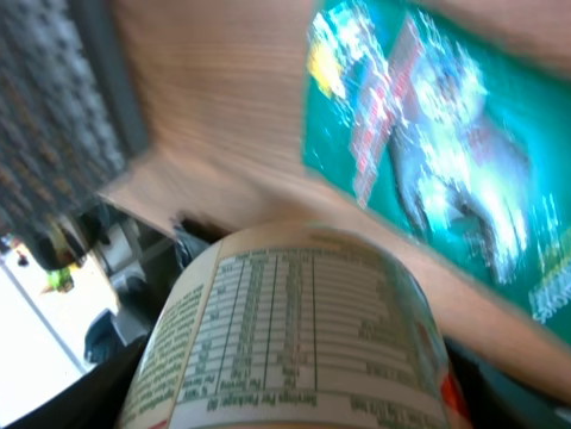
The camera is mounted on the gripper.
Ranking the point at (x=303, y=294) and the point at (x=449, y=203) by depth, the farther comes out as the point at (x=449, y=203).
Comparing how far the point at (x=456, y=250) and the point at (x=357, y=386) are from the camera, the farther is the point at (x=456, y=250).
Along the camera's viewing axis, the point at (x=129, y=335) is 36.4 centimetres out.
